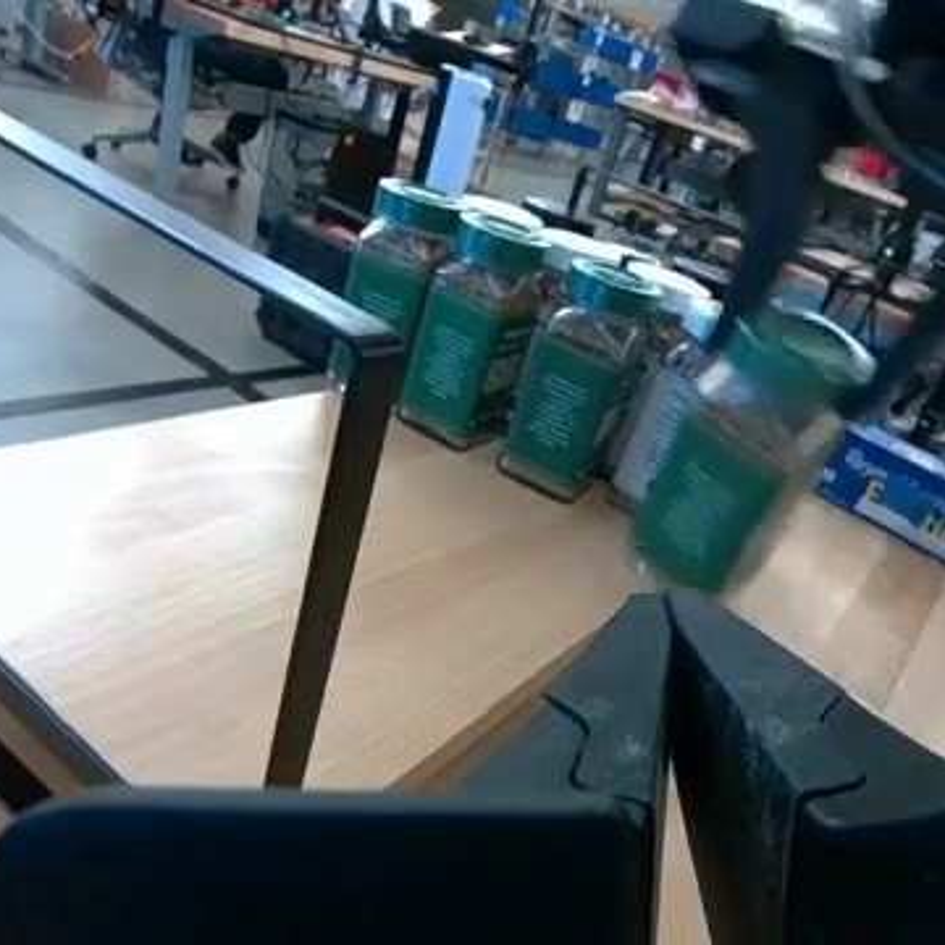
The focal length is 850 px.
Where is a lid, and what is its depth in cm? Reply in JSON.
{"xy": [500, 245], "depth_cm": 38.3}
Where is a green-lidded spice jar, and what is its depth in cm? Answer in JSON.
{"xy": [481, 297], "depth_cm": 38.8}
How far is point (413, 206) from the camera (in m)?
0.395
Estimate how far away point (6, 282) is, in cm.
233.8
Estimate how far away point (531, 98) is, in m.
3.740
